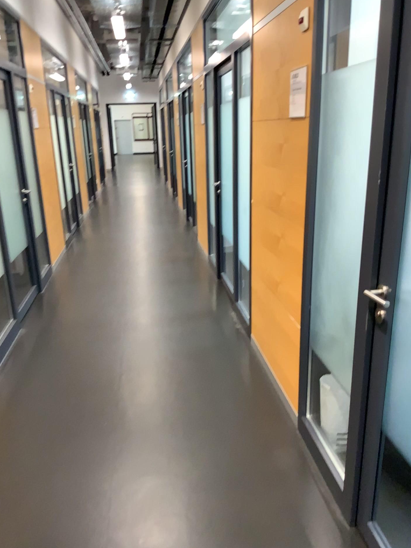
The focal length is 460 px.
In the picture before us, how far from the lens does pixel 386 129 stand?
1.41 meters

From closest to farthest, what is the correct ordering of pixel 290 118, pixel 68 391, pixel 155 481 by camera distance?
pixel 155 481
pixel 290 118
pixel 68 391

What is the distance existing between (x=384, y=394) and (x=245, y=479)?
0.83 metres

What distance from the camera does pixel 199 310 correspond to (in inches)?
160

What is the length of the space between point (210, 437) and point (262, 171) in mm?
1454

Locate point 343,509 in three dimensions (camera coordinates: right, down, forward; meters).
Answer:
(0.54, 0.93, 1.84)

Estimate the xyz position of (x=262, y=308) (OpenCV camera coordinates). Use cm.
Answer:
(36, 22, 293)

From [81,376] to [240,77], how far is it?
2.55 meters

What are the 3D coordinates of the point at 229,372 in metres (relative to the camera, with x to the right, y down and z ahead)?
(0.16, 0.65, 3.07)

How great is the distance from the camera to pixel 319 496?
2.03 meters

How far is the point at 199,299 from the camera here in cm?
430

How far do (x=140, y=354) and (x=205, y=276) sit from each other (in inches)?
67.2

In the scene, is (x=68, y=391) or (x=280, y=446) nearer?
(x=280, y=446)

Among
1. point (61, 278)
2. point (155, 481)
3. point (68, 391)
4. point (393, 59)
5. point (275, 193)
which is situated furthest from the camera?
point (61, 278)

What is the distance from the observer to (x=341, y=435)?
6.85 feet

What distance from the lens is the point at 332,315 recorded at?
1.95m

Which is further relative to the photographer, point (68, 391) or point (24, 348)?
point (24, 348)

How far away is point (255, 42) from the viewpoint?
7.91 ft

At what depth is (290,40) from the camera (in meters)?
2.24

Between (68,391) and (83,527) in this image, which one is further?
(68,391)

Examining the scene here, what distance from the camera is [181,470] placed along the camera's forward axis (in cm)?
220

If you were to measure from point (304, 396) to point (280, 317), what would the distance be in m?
0.47

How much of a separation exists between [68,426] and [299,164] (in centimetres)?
187
